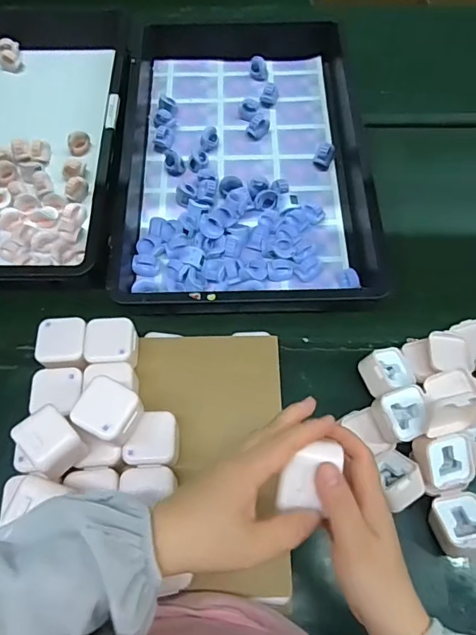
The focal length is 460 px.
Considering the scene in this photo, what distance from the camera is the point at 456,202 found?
2.476 ft

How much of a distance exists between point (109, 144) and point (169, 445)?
460mm

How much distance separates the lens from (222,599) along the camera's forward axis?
1.413ft

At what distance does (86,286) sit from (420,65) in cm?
73.6

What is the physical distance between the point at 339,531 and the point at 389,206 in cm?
56.8

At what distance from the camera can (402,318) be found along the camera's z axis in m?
0.64

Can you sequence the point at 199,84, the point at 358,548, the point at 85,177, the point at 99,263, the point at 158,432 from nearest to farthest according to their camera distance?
the point at 358,548
the point at 158,432
the point at 99,263
the point at 85,177
the point at 199,84

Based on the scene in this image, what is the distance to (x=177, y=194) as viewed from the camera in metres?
0.72

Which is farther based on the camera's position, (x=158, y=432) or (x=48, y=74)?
(x=48, y=74)

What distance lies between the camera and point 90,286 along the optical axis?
0.60m

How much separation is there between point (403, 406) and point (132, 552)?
0.35 m

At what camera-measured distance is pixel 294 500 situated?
1.066ft

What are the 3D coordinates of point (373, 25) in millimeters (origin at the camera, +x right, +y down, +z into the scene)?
(266, -575, 908)

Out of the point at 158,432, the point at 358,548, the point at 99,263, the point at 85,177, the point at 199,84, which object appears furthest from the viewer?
the point at 199,84

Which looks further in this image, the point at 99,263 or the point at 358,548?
the point at 99,263

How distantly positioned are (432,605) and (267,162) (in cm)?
64.2

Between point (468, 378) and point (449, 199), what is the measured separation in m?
0.36

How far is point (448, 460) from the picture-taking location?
0.53 m

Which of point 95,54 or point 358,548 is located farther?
point 95,54

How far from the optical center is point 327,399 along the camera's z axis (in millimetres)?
575

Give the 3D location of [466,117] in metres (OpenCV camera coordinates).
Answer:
(0.394, -0.344, 0.793)

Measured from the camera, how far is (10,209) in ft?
2.26

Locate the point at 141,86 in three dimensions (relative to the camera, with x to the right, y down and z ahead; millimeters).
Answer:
(-171, -407, 812)
